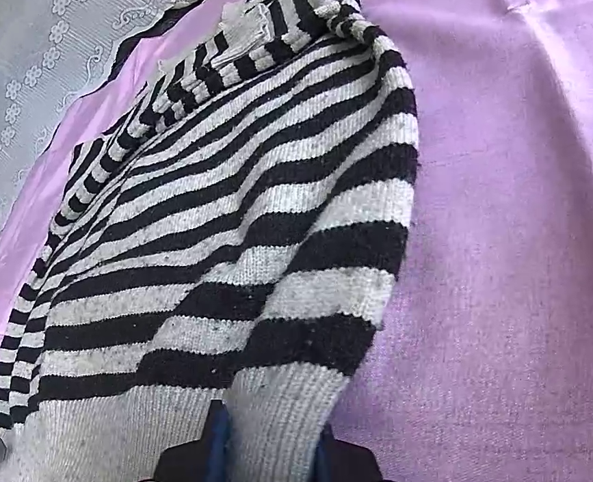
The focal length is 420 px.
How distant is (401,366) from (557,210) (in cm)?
6.0

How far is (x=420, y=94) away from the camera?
16.0 cm

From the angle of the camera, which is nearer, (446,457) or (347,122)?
(446,457)

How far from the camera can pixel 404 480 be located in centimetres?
8.5

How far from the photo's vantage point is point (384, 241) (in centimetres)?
10.6

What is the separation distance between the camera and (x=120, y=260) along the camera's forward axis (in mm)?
224

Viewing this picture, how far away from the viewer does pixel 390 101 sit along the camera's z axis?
0.14m

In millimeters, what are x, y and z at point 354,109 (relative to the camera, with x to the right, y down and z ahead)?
(25, -56, 171)

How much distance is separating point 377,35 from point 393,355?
0.467 feet

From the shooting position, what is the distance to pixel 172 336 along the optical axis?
15.1 centimetres

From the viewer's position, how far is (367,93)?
17.2 cm

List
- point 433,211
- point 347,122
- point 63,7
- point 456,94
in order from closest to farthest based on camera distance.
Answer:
point 433,211, point 456,94, point 347,122, point 63,7

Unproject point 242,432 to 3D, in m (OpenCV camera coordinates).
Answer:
(-0.013, 0.046, 0.094)

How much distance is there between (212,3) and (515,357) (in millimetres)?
565

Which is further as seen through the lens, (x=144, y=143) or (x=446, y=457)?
(x=144, y=143)

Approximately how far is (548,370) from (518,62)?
0.372 ft

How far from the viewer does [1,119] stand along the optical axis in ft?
2.51

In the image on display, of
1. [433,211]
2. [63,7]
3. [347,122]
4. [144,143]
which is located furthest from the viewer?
[63,7]

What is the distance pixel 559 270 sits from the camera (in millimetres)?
89

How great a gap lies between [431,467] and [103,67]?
2.857 feet

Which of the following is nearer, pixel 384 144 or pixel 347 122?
pixel 384 144

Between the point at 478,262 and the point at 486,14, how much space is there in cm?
13.6

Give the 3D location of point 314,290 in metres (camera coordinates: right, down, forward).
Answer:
(0.004, 0.012, 0.105)
